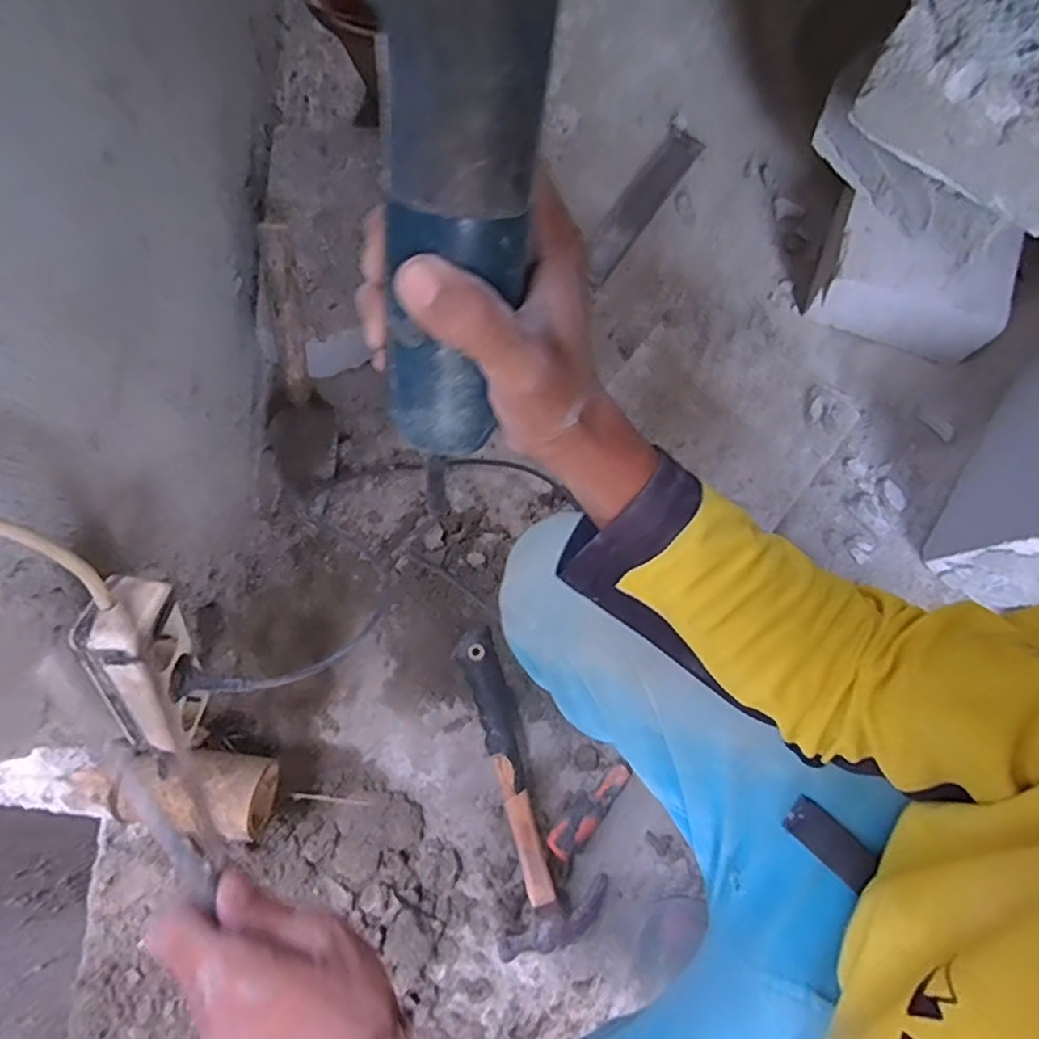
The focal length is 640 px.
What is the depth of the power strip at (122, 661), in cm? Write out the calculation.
Endpoints: (108, 577), (170, 753)
Real size ≈ 13.9 cm
Size in pixels = sqrt((170 - 108)^2 + (753 - 577)^2) = 187 px
Depth = focal length * real size / size in pixels = 640 * 13.9 / 187 = 47.6 cm
